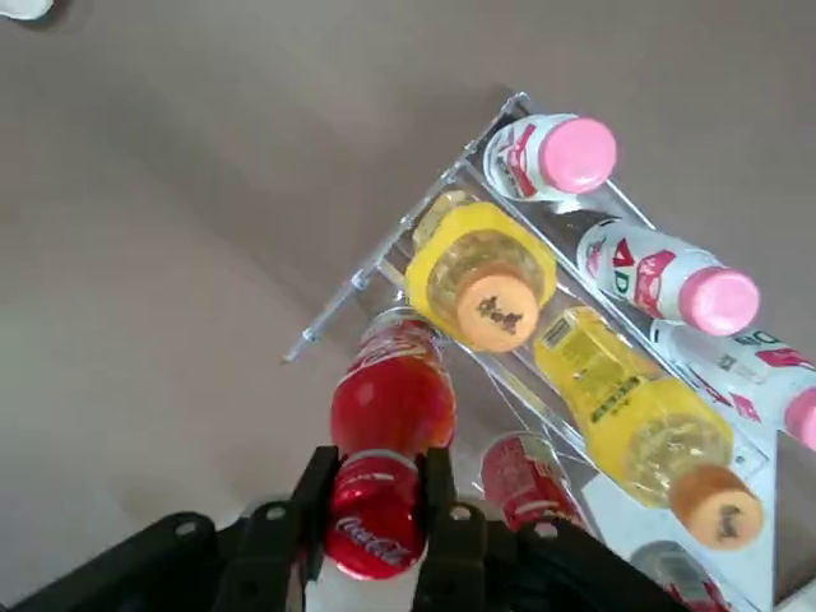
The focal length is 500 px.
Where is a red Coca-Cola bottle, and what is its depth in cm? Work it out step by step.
Location: (395, 404)
Opposite edges: (333, 441), (446, 445)
Apparent size = √((446 - 333)² + (445 - 441)²) = 113 px
Physical size ≈ 3.8 cm
Distance from the camera = focal length × physical size / apparent size = 500 × 3.8 / 113 = 16.8 cm
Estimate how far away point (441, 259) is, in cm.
21.0
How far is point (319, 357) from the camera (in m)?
0.511
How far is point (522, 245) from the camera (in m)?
0.208
